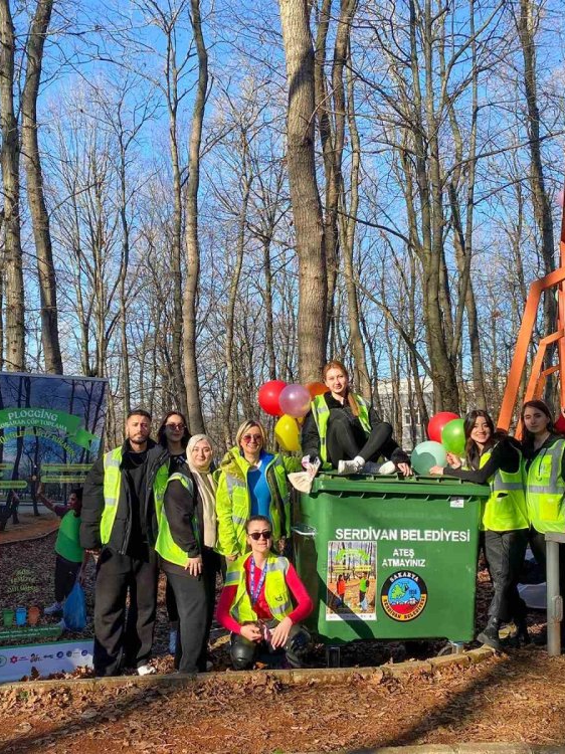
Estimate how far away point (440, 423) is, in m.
7.654
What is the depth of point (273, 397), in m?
7.223
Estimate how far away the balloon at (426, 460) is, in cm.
660.2
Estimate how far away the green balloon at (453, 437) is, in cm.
676.2
